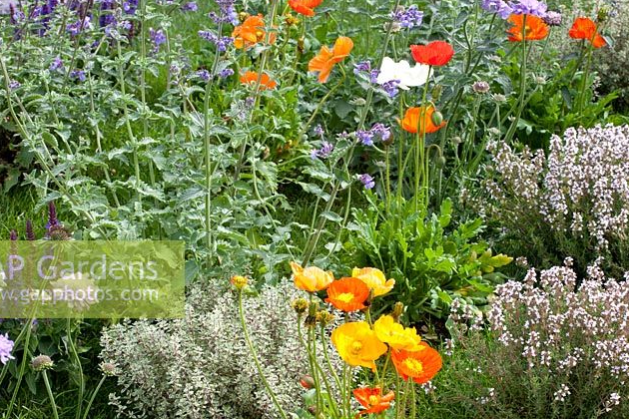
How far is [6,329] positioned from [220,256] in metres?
0.63

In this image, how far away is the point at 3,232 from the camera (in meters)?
3.61

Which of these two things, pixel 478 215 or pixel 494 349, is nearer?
pixel 494 349

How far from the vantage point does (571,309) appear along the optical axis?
2.73m

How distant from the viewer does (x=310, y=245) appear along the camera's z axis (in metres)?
3.03

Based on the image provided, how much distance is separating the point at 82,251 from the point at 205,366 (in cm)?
56

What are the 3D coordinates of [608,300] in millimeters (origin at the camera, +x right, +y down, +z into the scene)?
(784, 243, 2738)

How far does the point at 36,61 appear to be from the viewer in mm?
3797

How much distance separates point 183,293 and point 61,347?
14.6 inches

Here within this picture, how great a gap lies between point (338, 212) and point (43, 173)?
1.12m

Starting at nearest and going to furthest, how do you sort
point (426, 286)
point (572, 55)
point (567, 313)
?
point (567, 313)
point (426, 286)
point (572, 55)

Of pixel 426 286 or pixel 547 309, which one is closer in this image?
pixel 547 309

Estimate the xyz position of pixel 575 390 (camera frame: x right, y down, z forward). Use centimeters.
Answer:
(68, 47, 269)

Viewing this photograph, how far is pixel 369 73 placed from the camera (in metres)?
3.15

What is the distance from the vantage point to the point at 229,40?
3393 mm

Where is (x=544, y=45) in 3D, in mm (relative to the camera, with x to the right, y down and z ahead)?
(970, -692, 4350)

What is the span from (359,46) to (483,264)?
2032mm

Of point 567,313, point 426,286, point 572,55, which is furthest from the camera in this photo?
point 572,55

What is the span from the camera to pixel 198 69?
451 cm

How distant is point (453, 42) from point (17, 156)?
168 cm

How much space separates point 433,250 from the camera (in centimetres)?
324

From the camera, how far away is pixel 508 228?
3598 mm

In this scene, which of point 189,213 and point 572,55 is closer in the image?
point 189,213
